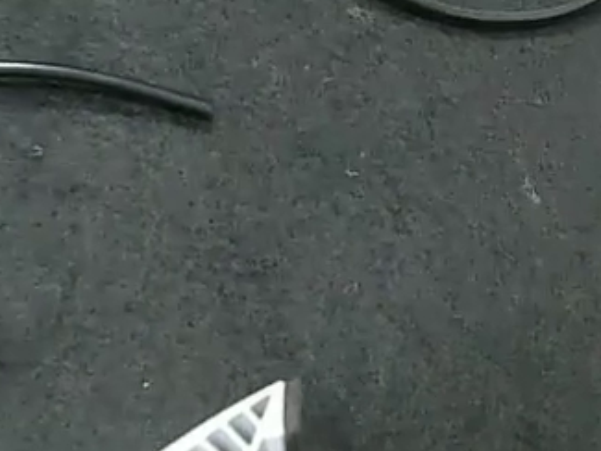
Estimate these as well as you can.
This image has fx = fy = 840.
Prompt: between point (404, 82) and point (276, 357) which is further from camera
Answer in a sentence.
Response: That would be point (404, 82).

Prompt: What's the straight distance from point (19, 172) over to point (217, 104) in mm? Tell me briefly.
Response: ~47 mm

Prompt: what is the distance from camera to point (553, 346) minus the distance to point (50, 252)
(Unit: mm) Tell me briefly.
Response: 29 mm farther.

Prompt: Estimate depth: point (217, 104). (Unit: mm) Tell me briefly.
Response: Depth: 196 mm.

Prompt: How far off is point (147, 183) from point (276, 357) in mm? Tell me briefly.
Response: Roughly 46 mm.

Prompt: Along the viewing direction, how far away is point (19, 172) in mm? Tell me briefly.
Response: 174 mm from the camera.

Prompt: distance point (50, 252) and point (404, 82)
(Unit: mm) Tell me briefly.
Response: ~100 mm

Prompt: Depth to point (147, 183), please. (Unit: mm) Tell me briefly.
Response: About 182 mm from the camera.

